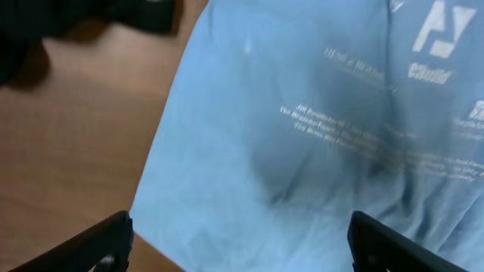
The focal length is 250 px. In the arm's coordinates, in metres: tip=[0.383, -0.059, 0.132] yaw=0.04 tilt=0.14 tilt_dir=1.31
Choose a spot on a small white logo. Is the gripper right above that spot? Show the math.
Small white logo: pixel (434, 25)
Spot straight below the gripper: (235, 123)
Gap right in the picture ≈ 0.173 m
Gap up in the picture ≈ 0.090 m
Picture right, in the arm's axes = (cos(yaw), sin(yaw)) = (cos(0.04), sin(0.04)) = (0.999, 0.040)
Picture up, in the arm's axes = (-sin(yaw), cos(yaw)) = (-0.040, 0.999)
Move = gap right × picture right + gap up × picture up = 0.173 × (0.999, 0.040) + 0.090 × (-0.040, 0.999) = (0.169, 0.097) m
New position = tip + move = (0.383, -0.059) + (0.169, 0.097) = (0.552, 0.038) m
Length of the move = √(0.169² + 0.097²) = 0.195 m
Lined up (within 0.02 m)? 0.195 ≥ 0.02, so no
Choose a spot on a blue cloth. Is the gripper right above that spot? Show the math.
Blue cloth: pixel (321, 125)
Spot straight below the gripper: (235, 123)
Gap right in the picture ≈ 0.083 m
Gap up in the picture ≈ 0.000 m
Picture right, in the arm's axes = (cos(yaw), sin(yaw)) = (cos(0.04), sin(0.04)) = (0.999, 0.040)
Picture up, in the arm's axes = (-sin(yaw), cos(yaw)) = (-0.040, 0.999)
Move = gap right × picture right + gap up × picture up = 0.083 × (0.999, 0.040) + 0.000 × (-0.040, 0.999) = (0.083, 0.003) m
New position = tip + move = (0.383, -0.059) + (0.083, 0.003) = (0.466, -0.056) m
Length of the move = √(0.083² + 0.003²) = 0.083 m
Lined up (within 0.02 m)? 0.083 ≥ 0.02, so no
